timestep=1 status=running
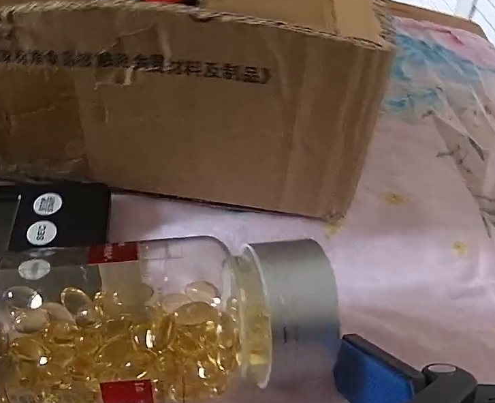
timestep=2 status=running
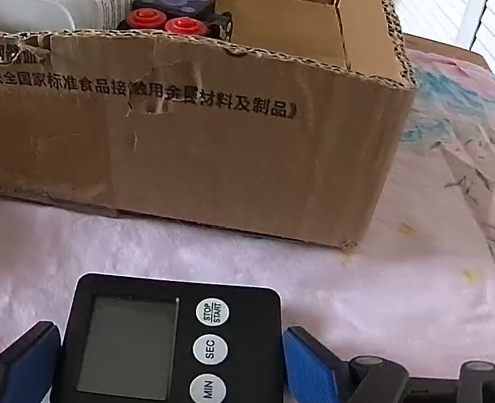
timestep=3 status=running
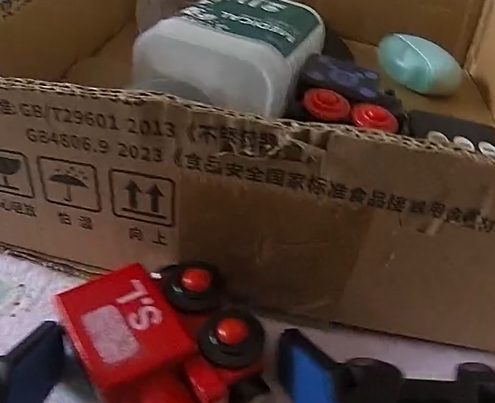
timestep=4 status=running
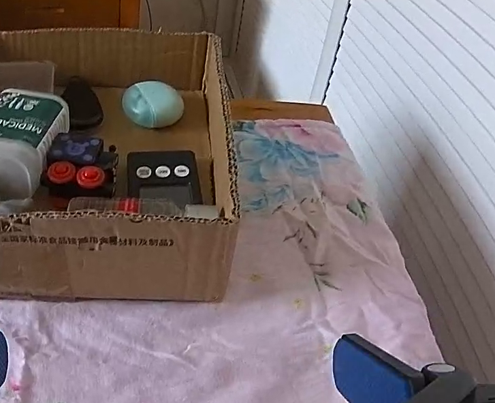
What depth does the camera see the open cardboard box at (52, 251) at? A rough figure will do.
271mm.
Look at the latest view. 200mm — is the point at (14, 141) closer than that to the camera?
No.
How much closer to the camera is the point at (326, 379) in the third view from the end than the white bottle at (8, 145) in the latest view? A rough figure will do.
214mm.
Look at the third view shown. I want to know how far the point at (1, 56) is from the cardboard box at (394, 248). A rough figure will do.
167mm.
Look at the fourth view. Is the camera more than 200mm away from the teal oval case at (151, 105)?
Yes.
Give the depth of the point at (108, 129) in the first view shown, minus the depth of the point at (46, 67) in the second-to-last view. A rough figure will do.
-63mm.
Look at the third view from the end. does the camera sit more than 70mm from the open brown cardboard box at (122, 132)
Yes.
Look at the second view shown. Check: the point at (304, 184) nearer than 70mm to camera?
No.
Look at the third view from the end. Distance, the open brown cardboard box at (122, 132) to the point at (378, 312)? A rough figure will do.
111mm.
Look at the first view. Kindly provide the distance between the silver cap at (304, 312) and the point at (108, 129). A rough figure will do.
94mm.
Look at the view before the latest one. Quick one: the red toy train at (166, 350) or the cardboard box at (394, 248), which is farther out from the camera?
The cardboard box.
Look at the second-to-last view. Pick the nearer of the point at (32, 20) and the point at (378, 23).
The point at (32, 20).
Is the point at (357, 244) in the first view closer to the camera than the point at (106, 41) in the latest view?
Yes.
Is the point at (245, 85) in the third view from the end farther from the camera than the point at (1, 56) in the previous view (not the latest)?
No.
